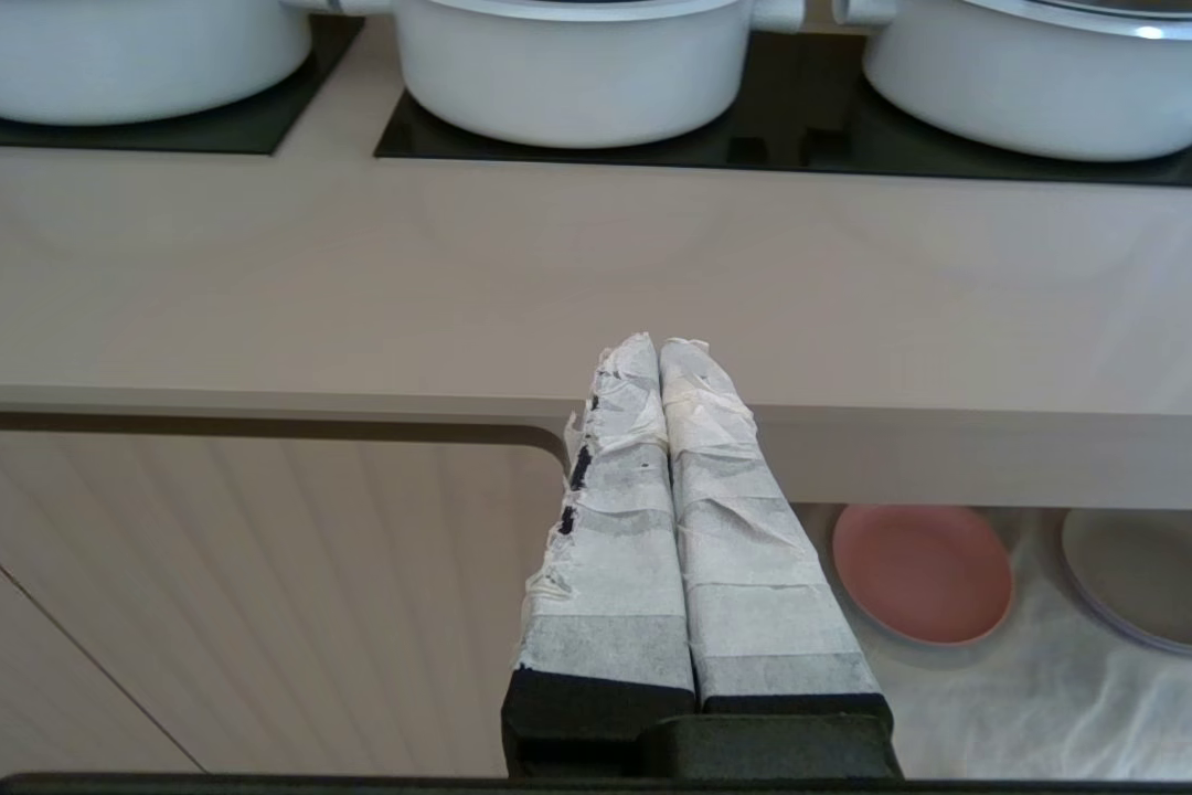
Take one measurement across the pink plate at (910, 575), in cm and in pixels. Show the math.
Actual size ≈ 19.1 cm
Opposite edges: (838, 575), (1011, 575)
Apparent size = 1011 - 838 = 173 px
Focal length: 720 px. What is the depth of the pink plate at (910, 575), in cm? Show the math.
Distance from the camera = focal length * actual size / apparent size = 720 * 19.1 / 173 = 79.5 cm
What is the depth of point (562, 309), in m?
0.452
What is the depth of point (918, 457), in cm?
43.0
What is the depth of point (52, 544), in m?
0.487
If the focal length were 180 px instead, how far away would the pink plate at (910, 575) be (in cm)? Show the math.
Distance from the camera = focal length * actual size / apparent size = 180 * 19.1 / 173 = 19.9 cm
